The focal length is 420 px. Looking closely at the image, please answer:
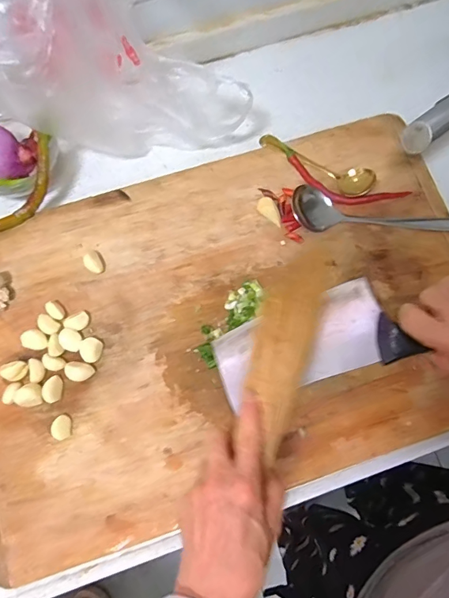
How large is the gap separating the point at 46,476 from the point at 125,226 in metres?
0.291

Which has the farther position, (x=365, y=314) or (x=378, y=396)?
(x=378, y=396)

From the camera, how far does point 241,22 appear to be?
57.6 cm

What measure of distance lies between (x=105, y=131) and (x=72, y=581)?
0.505m

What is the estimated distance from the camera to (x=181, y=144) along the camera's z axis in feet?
1.874

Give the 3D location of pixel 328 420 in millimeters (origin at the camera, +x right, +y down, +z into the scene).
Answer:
(113, 132, 440)

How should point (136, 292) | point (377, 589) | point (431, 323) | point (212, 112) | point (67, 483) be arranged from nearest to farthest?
point (431, 323) → point (377, 589) → point (67, 483) → point (136, 292) → point (212, 112)

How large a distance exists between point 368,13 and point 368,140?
0.239 m

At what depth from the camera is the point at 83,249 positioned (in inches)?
20.53

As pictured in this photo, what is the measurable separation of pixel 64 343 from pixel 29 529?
193mm

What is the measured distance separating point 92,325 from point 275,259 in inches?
8.84

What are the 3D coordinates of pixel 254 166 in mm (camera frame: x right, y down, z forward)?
(40, -165, 539)

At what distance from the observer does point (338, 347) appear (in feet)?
1.214

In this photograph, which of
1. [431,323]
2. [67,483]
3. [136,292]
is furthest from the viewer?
[136,292]

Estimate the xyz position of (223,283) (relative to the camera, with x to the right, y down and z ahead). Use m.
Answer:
(0.000, -0.018, 0.503)

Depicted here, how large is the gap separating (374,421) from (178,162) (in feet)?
1.338

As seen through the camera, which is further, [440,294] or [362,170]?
[362,170]

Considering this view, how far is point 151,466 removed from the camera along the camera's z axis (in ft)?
1.462

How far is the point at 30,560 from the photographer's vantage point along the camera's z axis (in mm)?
422

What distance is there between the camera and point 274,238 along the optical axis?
0.514 metres

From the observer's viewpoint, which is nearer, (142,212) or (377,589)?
(377,589)

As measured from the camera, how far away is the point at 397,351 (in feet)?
1.130

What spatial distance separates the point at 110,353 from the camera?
48.3cm
